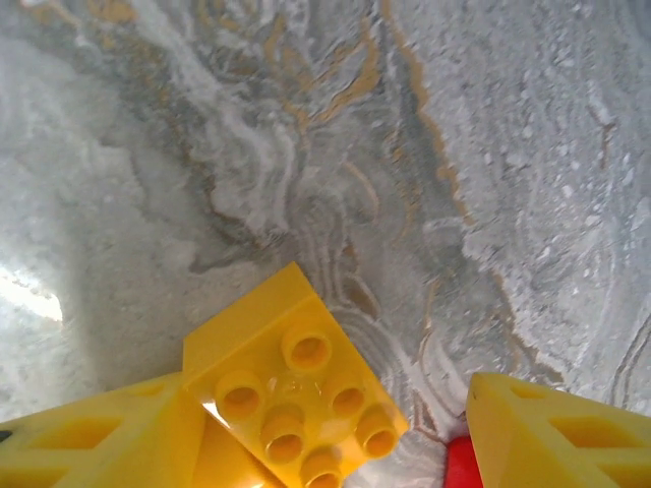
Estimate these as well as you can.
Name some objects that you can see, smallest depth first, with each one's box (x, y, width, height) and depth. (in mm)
1. yellow toy brick: [183, 263, 225, 225]; 81 mm
2. yellow toy brick: [191, 418, 93, 70]; 90 mm

